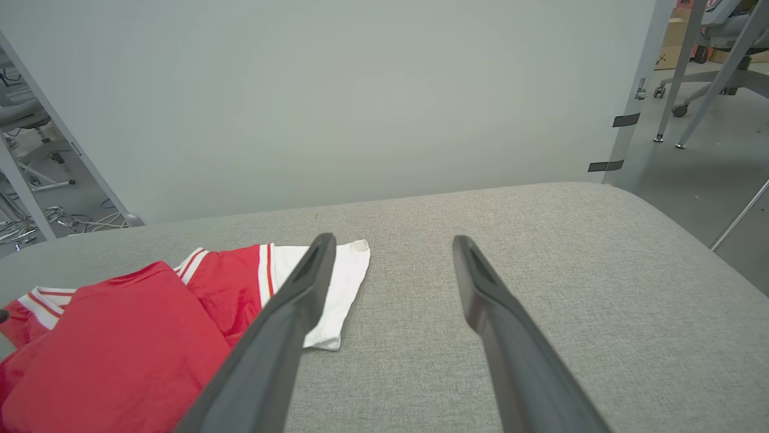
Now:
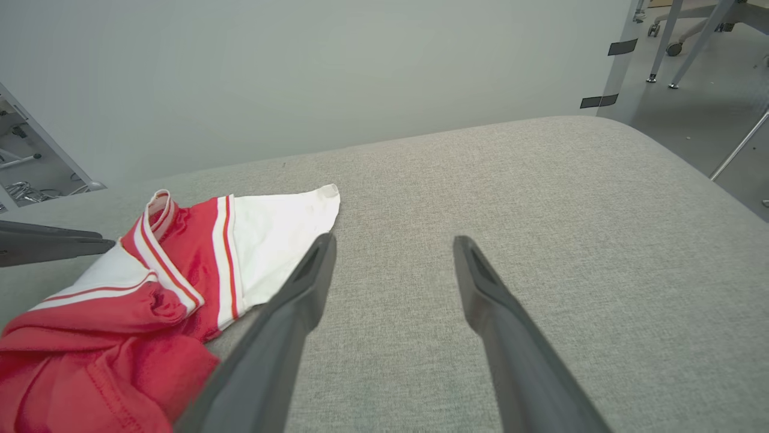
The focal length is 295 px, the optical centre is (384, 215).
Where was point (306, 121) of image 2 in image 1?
[333, 173]
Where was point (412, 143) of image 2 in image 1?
[432, 202]
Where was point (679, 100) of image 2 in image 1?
[687, 159]
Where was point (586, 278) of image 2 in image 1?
[592, 343]
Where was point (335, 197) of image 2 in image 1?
[365, 251]
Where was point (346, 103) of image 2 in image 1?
[371, 159]
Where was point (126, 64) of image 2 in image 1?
[179, 115]
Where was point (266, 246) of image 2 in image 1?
hidden
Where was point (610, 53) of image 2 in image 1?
[615, 125]
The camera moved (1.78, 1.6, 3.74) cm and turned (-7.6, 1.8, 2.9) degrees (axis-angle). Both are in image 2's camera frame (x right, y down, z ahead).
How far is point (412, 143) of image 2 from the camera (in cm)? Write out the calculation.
In image 1: (432, 202)
Lens distortion: small
Without the rotation = (432, 202) rotated by (7.6, -1.8, -2.9) degrees = (421, 160)
Shift in y = 160 − 143 = 17 px
Pixels from centre = 160 − 215 = -55 px
Depth = (focal length × move down − pixels from centre × move ahead) ÷ shift = (295 × 1.6 − (-55) × 3.74) ÷ 17 = (472 − (-205.7)) ÷ 17 = 677.7 ÷ 17 = 39.9 cm
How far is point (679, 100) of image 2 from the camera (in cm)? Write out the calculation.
In image 1: (687, 159)
Lens distortion: too large to triangulate
Depth by eye ≈ 118.9 cm
